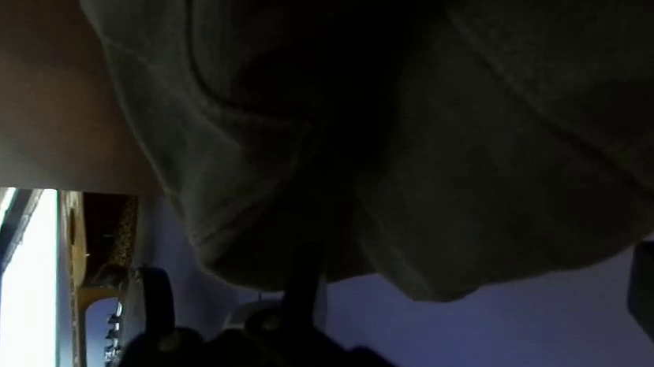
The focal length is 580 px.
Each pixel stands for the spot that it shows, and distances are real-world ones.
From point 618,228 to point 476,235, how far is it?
0.03 m

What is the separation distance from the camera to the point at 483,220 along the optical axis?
0.11 meters

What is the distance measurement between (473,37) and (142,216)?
1.42 metres

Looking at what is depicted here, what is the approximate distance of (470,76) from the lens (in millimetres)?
92

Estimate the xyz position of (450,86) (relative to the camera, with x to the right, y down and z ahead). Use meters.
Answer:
(0.021, -0.016, 0.097)

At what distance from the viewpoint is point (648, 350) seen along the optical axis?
0.36 meters

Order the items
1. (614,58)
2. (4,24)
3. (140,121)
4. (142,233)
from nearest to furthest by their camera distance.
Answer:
(614,58)
(140,121)
(4,24)
(142,233)

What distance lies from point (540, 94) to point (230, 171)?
6.7 cm

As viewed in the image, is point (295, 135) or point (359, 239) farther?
point (359, 239)

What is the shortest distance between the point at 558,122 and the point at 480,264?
4.5 centimetres

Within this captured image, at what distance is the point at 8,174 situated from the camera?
298 millimetres

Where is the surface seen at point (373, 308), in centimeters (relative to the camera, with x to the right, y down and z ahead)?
(5.4, 14.4, 65.8)

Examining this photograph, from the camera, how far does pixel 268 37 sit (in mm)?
95

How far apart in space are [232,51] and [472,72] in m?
0.04

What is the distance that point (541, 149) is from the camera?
90 mm

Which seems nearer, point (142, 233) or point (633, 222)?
point (633, 222)

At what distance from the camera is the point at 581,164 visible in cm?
8.8

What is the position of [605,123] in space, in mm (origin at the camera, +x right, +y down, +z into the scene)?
(41, -9, 83)

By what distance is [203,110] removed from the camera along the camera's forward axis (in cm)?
11.2

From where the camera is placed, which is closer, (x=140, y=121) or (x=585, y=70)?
(x=585, y=70)

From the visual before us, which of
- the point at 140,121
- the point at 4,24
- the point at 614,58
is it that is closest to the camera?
the point at 614,58

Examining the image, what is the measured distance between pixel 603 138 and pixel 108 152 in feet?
0.78

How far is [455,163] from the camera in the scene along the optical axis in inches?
4.21
